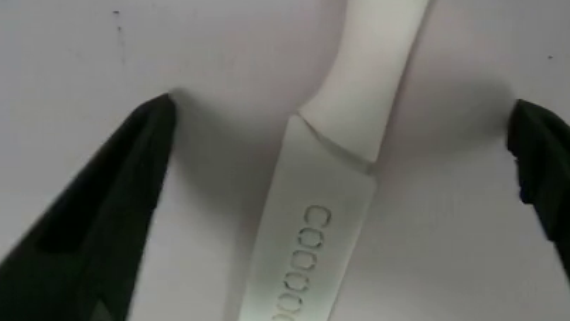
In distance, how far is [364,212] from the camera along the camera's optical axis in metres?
0.133

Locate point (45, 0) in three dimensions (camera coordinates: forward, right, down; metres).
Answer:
(0.122, -0.063, -0.042)

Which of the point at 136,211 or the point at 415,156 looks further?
the point at 415,156

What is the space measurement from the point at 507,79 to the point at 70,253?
0.113 m

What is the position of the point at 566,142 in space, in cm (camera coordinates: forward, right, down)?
(9.9, 6.3, -0.4)

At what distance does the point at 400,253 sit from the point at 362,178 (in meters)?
0.031

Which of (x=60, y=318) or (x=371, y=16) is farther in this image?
(x=371, y=16)

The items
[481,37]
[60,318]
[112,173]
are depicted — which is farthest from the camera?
[481,37]

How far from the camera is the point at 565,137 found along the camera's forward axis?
0.328 ft

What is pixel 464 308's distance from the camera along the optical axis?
15.0 centimetres

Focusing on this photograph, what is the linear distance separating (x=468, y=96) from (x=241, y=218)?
0.076m

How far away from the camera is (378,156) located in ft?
0.435

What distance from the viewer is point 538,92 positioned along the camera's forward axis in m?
0.125

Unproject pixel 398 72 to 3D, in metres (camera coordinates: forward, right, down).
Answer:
(0.119, 0.030, -0.023)

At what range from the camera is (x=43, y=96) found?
0.131 meters

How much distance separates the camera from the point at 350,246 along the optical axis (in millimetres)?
137

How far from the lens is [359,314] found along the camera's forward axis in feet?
0.499

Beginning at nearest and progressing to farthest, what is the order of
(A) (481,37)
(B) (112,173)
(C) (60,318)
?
(C) (60,318), (B) (112,173), (A) (481,37)

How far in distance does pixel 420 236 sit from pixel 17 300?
0.108m

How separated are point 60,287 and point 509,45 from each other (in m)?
0.118

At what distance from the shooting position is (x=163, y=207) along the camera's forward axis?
14.2 cm

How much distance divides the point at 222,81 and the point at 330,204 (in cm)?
4.7

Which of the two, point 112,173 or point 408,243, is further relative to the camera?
point 408,243
